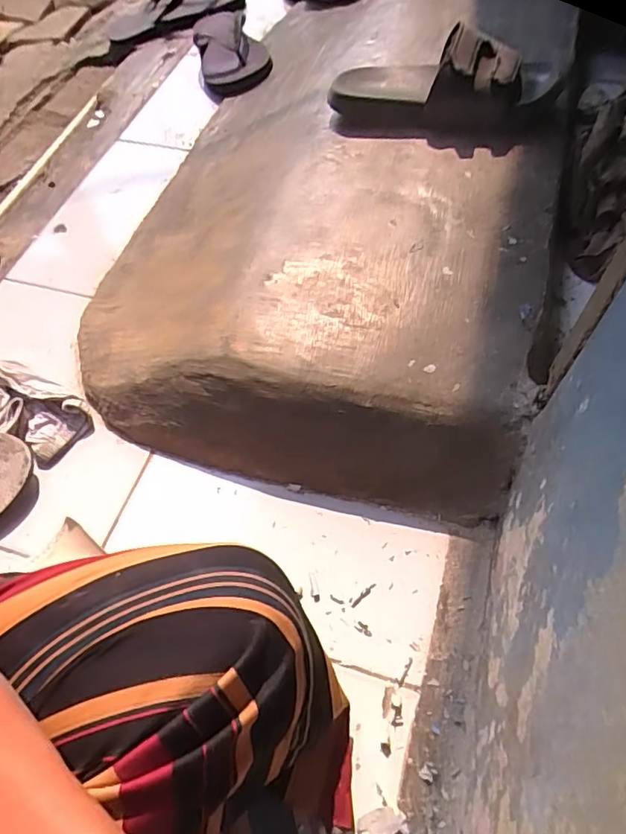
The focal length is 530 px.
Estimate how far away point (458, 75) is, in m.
0.574
